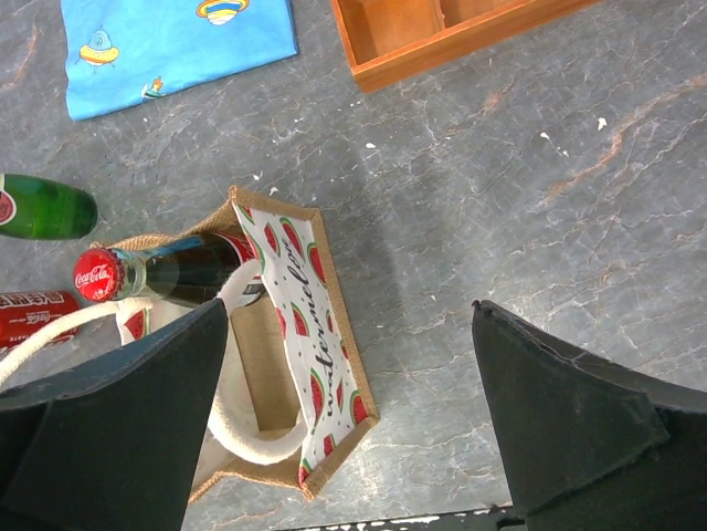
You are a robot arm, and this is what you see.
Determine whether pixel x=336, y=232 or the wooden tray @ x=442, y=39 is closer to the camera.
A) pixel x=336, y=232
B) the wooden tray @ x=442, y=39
B

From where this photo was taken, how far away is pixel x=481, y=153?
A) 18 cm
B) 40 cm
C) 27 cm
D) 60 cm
B

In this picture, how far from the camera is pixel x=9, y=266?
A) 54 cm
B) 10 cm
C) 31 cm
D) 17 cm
A

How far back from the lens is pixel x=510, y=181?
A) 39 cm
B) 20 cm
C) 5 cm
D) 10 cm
A

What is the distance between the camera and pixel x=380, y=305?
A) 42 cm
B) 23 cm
A

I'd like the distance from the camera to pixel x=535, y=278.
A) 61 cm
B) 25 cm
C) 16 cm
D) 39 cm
D

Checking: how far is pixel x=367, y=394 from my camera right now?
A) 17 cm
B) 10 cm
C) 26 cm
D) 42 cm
D

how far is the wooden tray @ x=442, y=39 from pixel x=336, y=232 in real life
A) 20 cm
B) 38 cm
A

